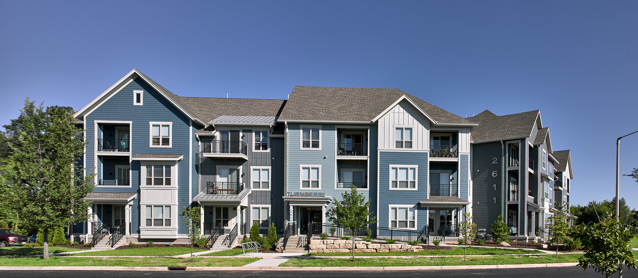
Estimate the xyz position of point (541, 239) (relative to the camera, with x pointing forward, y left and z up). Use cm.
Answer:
(3656, -1875, -849)

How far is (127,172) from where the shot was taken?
104ft

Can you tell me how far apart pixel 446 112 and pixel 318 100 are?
10.3 meters

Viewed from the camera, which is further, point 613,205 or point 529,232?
point 613,205

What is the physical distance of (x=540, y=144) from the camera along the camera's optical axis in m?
37.2

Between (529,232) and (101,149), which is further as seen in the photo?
(529,232)

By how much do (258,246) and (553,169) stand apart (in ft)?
115

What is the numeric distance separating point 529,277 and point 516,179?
21473mm

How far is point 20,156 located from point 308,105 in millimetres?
19150

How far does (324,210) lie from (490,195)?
1414 cm

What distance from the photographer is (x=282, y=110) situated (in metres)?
35.2

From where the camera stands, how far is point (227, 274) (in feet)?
60.2

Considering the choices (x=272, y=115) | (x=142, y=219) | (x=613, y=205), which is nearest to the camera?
(x=142, y=219)

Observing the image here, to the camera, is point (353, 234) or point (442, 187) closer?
point (353, 234)

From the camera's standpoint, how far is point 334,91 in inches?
1486

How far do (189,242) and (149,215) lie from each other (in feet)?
11.0

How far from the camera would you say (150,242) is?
28.8m

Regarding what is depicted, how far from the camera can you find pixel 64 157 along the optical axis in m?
23.5

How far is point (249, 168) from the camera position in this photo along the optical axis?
32.9 metres

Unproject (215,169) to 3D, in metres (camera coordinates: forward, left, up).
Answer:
(32.84, 7.85, -2.33)

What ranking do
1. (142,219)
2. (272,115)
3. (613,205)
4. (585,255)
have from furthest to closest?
(613,205) → (272,115) → (142,219) → (585,255)

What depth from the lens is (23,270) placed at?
1955cm

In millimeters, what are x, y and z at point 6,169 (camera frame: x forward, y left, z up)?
(22734, 16395, -1616)
